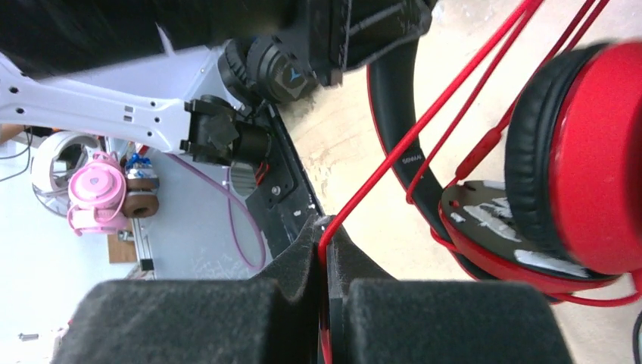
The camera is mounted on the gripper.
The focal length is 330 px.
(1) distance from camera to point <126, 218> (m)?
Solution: Depth: 0.747 metres.
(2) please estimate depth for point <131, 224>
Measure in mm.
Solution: Roughly 799 millimetres.
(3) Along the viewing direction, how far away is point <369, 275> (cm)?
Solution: Maybe 7.9 centimetres.
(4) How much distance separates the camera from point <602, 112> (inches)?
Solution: Approximately 4.2 inches.
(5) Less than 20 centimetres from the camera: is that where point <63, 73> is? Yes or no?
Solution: yes
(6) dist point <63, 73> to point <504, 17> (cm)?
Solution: Just about 35.8 centimetres.
